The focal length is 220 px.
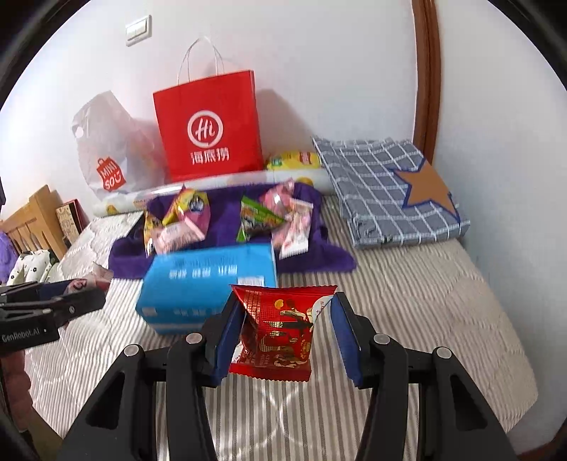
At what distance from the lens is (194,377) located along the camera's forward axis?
56mm

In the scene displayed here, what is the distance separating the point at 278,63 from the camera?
41.1 cm

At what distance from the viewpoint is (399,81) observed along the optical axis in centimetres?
42.7

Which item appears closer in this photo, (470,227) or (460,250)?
(460,250)

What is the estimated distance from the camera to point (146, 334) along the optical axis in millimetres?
212

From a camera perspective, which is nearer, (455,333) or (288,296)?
(288,296)

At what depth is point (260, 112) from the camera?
49.4 cm

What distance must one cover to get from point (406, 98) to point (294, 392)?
0.708 m

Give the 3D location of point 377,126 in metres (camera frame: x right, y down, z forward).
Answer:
(0.255, -0.327, 0.519)

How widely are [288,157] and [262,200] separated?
198mm

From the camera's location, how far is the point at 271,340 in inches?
4.11

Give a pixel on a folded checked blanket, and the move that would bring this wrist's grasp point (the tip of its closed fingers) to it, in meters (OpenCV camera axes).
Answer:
(390, 192), offset (0.199, -0.133, 0.257)

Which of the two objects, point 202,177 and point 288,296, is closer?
point 288,296

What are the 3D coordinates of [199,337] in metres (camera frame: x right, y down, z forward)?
(-0.034, 0.038, 0.074)

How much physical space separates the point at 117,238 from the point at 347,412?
514mm

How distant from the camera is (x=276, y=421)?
148mm

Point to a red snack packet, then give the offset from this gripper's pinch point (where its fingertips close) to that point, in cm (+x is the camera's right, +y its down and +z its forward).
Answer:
(280, 330), offset (-0.5, 0.8, -2.6)

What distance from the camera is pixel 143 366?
5.7cm

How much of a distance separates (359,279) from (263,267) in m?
0.134
